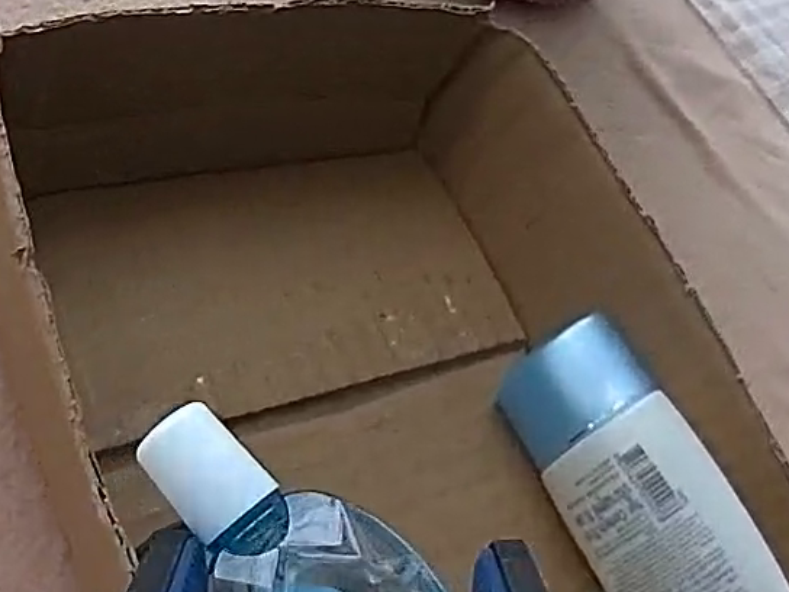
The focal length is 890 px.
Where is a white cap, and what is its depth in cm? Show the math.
Position in the image: (193, 456)
Edge pixels: (169, 499), (237, 439)
Size in pixels = sqrt((237 - 169)^2 + (499 - 439)^2) = 91 px
True size ≈ 1.3 cm
Distance = focal length * true size / size in pixels = 890 * 1.3 / 91 = 12.7 cm
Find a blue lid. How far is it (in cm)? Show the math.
Position in the image: (572, 383)
Edge pixels: (511, 428), (629, 345)
Size in pixels = sqrt((629 - 511)^2 + (428 - 345)^2) = 144 px
True size ≈ 4.1 cm
Distance = focal length * true size / size in pixels = 890 * 4.1 / 144 = 25.3 cm
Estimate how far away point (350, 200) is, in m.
0.285
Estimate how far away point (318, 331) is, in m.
0.255
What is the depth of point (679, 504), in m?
0.223
